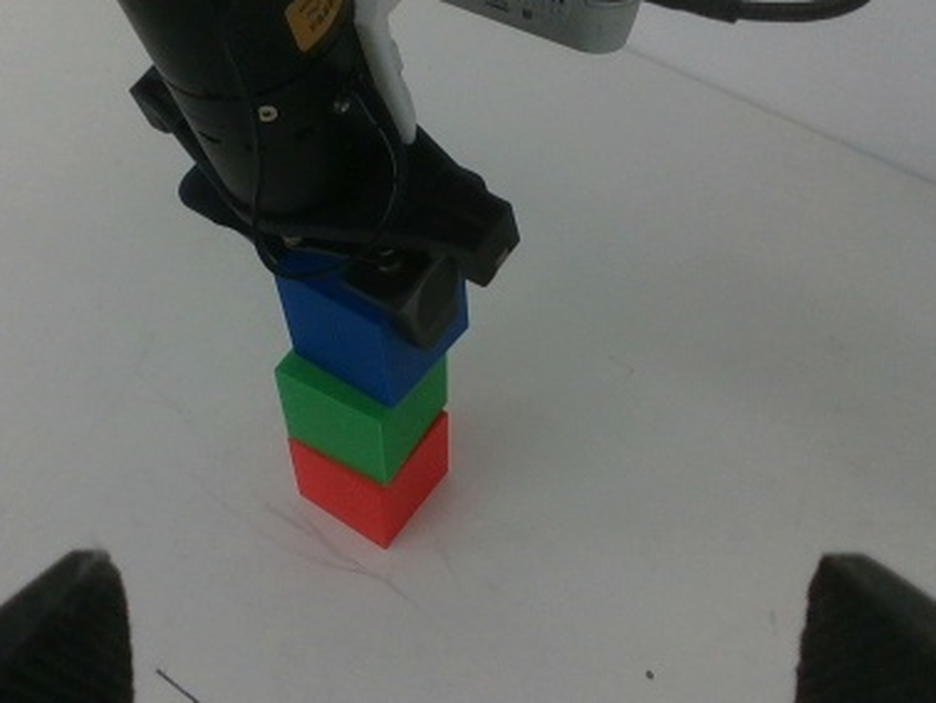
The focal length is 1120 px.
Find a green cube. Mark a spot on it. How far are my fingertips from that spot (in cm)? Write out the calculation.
Where the fingertips would meet: at (470, 626), depth ~ 11.9 cm
Green cube: at (367, 431), depth ~ 43.4 cm
Ahead = object depth - fingertip depth = 43.4 - 11.9 = 31.5 cm
Right of the fingertips ~ -2.2 cm
Down from the fingertips ~ 0.9 cm
Straight-line distance = sqrt(ahead**2 + right**2 + down**2) = sqrt(31.5**2 + (-2.2)**2 + 0.9**2) = 31.6 cm
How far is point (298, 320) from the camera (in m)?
0.408
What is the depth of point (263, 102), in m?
0.284
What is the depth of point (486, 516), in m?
0.512
